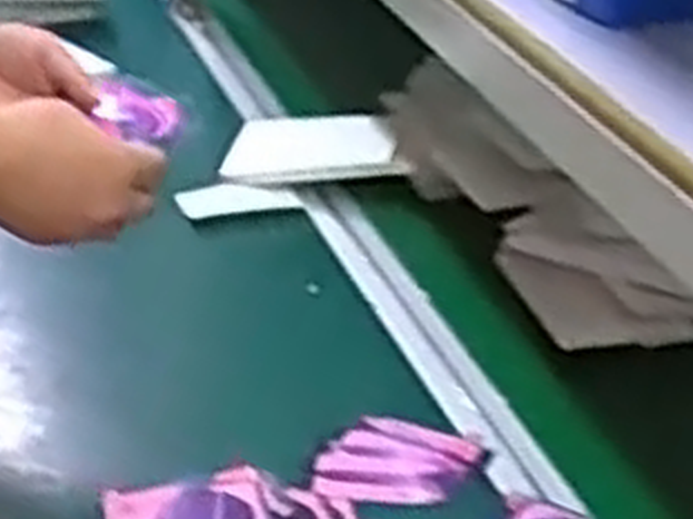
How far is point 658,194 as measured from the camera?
2.281 ft

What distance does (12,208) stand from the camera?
2.433 ft

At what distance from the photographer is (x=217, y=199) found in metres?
1.138

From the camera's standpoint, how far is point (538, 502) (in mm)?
825

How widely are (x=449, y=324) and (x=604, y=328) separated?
0.105 metres

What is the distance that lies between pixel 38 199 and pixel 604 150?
0.289 meters

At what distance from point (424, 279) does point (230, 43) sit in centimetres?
49.2

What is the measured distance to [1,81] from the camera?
0.894 metres

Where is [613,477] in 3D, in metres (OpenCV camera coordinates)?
(0.160, 0.132, 0.878)

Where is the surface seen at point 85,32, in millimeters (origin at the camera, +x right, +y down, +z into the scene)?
(-266, -231, 1487)

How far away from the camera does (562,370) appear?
0.954 m

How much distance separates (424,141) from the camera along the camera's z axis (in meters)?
1.146

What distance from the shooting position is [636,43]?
80.1 cm

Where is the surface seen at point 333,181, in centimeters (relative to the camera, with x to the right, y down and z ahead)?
(-1.1, -6.1, 115.6)

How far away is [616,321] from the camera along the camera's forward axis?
0.979 meters

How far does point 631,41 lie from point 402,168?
0.364 metres
